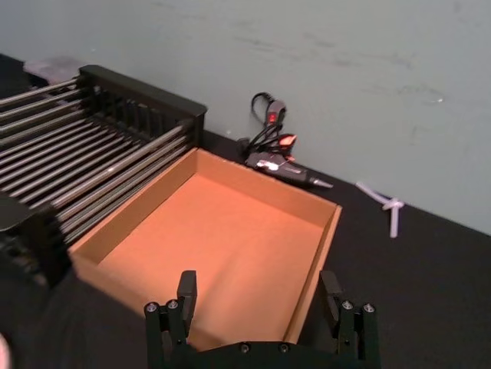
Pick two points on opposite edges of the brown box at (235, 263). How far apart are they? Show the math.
Real span ≈ 20.1 cm
Endpoints: (113, 213), (312, 294)
Apparent span = √((312 − 113)² + (294 − 213)²) = 215 px
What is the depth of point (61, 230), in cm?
25.8
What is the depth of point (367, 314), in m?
0.149
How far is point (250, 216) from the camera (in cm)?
37.2
